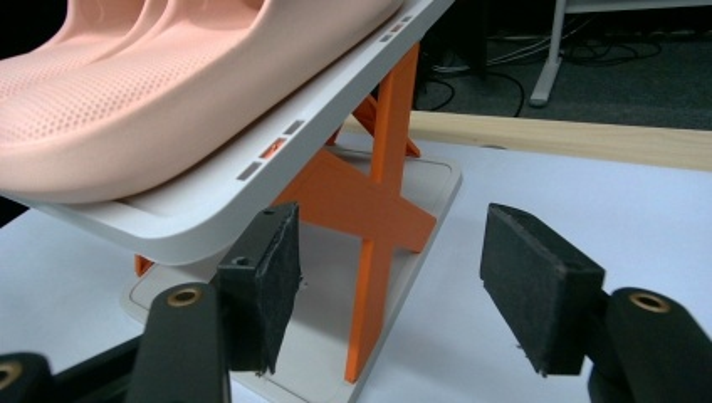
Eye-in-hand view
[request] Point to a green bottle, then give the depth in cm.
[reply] I can't answer that: there isn't a green bottle in the photo.
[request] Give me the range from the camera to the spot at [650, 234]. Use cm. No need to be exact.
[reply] Approx. 27 centimetres
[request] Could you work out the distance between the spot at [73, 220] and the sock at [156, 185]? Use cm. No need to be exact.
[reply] I don't see the sock anywhere in the frame.
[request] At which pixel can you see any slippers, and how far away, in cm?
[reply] [151, 76], 13 centimetres
